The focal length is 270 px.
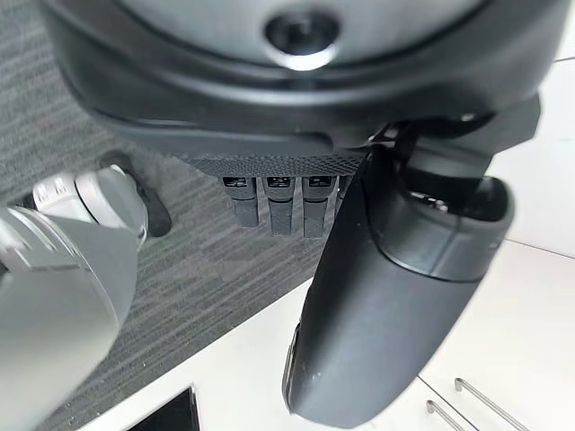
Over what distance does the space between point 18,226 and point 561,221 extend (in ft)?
2.597

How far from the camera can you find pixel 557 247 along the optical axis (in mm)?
573

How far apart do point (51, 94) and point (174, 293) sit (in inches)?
18.65

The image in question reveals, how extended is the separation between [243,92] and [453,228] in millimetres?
50

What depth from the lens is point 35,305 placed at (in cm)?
14.8

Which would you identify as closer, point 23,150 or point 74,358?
point 74,358

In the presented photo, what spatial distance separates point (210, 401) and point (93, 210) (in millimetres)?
498

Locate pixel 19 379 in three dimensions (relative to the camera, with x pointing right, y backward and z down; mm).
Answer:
(-140, -131, 76)

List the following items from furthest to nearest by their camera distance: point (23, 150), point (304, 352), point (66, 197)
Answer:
point (23, 150) > point (66, 197) > point (304, 352)

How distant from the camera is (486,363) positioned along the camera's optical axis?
45.1cm

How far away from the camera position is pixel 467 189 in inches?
2.39

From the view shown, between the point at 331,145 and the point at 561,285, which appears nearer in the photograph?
the point at 331,145

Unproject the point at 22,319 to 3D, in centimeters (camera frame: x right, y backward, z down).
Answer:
(-14.4, -13.8, 4.8)

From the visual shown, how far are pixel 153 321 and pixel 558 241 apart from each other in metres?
0.945

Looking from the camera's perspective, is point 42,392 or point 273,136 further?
point 42,392

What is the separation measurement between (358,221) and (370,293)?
18 mm

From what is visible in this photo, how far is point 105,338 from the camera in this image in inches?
7.74

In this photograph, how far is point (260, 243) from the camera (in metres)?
0.744

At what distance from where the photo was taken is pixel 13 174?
1.603 feet

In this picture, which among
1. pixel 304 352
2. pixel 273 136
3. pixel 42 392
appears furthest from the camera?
pixel 42 392

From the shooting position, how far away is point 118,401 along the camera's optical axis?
70.2cm

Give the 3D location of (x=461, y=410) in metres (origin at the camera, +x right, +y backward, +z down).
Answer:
(0.240, -0.407, 0.276)

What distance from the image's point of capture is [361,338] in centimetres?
7.2
